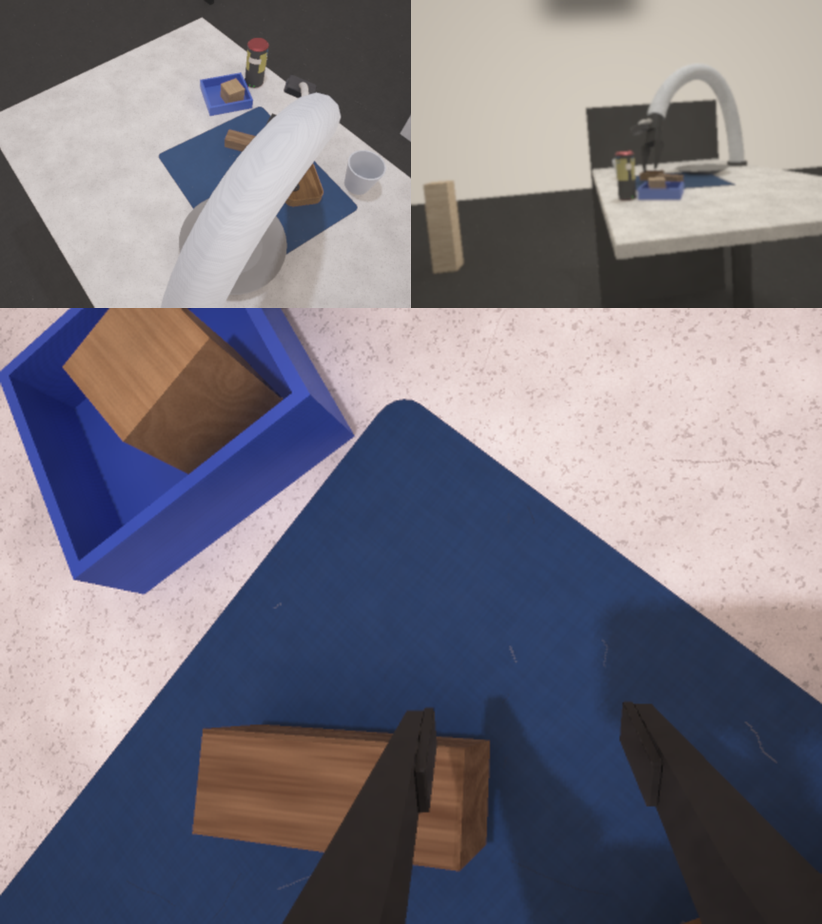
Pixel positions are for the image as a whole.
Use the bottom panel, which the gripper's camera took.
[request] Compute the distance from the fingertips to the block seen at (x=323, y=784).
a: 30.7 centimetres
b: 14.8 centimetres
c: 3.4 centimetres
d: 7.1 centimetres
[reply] d
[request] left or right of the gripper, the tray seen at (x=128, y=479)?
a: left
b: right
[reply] a
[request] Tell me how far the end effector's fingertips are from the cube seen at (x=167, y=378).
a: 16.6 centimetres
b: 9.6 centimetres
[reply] a
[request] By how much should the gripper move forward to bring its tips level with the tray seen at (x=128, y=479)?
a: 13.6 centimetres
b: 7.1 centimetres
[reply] a
